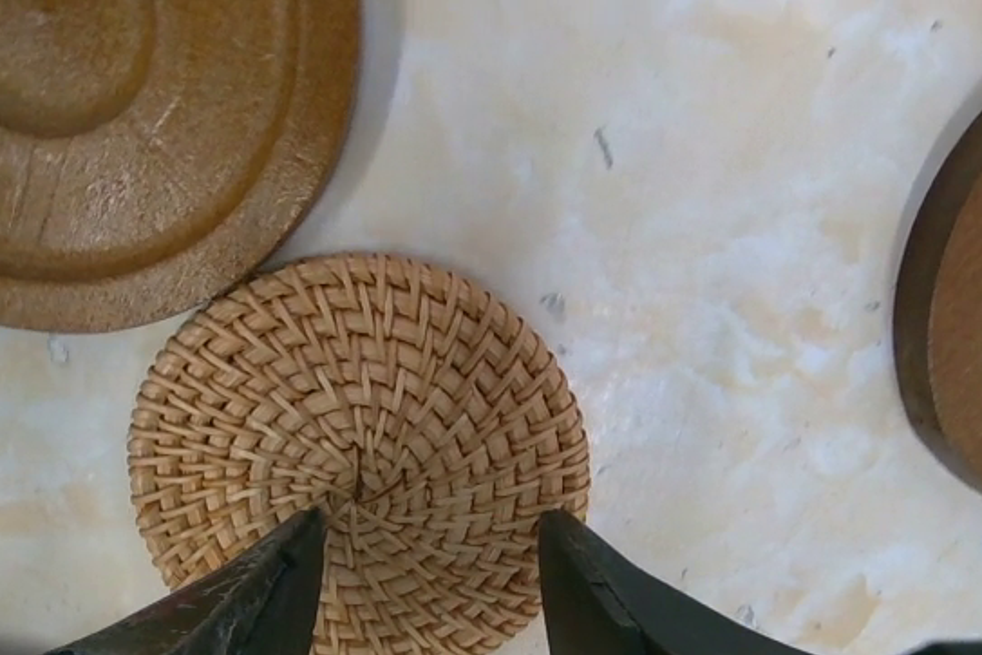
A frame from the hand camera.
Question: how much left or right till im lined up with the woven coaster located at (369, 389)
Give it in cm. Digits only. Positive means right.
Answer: -1.2

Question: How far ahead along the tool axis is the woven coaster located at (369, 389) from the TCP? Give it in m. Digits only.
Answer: 0.015

